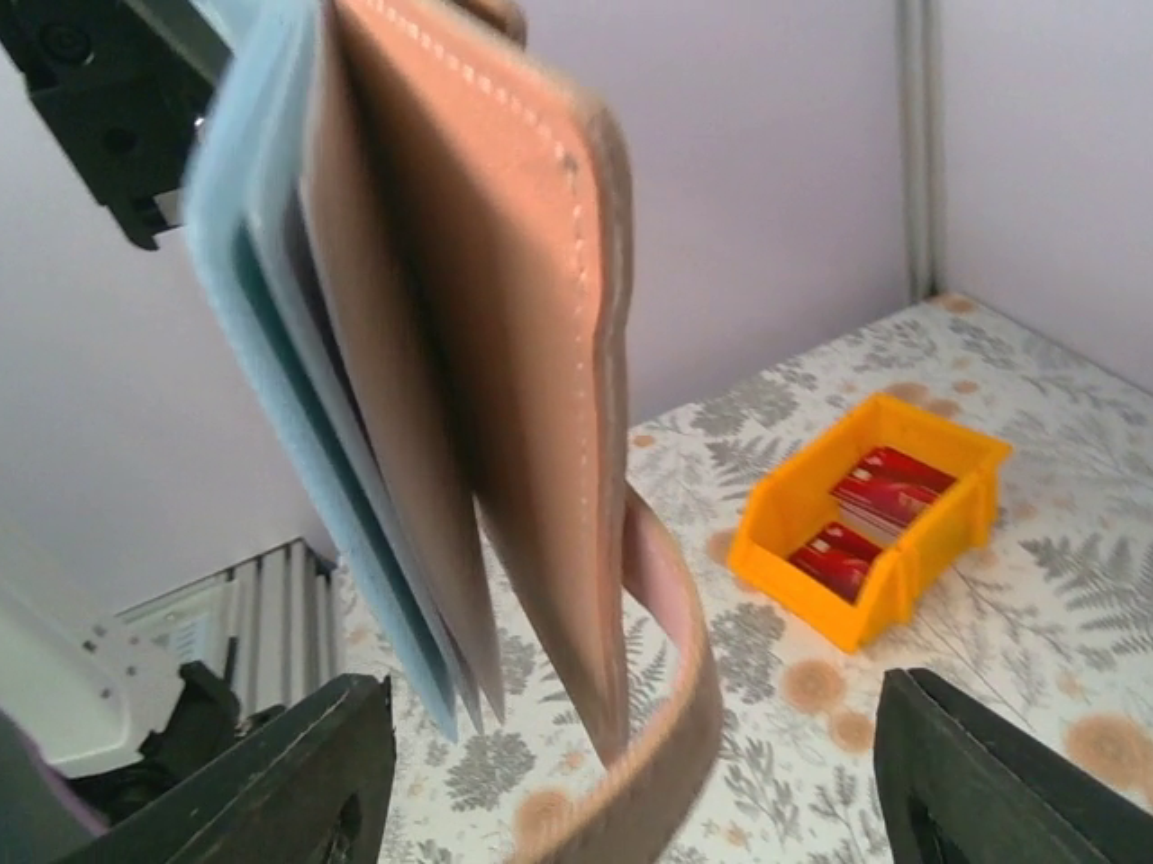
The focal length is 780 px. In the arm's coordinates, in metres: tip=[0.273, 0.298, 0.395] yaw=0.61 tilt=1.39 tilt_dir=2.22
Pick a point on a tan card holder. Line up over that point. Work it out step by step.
Tan card holder: at (467, 161)
Going straight down, the gripper lands at: (642, 713)
Offset right in the picture ~ -0.001 m
Offset up in the picture ~ 0.013 m
Picture right, in the arm's axes = (cos(yaw), sin(yaw)) = (cos(0.61), sin(0.61)) = (0.820, 0.573)
Picture up, in the arm's axes = (-sin(yaw), cos(yaw)) = (-0.573, 0.820)
Move = offset right * picture right + offset up * picture up = -0.001 * (0.820, 0.573) + 0.013 * (-0.573, 0.820) = (-0.008, 0.010) m
New position = tip + move = (0.273, 0.298) + (-0.008, 0.010) = (0.265, 0.308) m
Length of the move = sqrt((-0.008)**2 + 0.010**2) = 0.013 m
Lined up already (within 0.02 m)? 0.013 < 0.02, so yes
